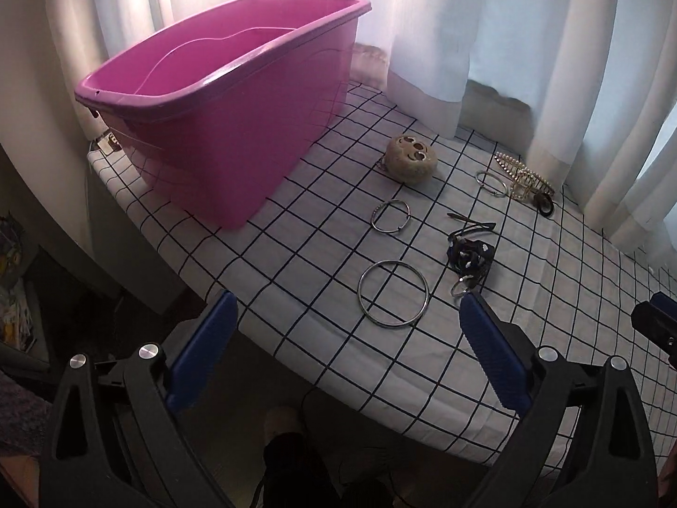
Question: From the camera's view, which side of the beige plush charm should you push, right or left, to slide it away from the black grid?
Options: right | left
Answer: left

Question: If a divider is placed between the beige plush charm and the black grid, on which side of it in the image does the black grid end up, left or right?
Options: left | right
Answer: left

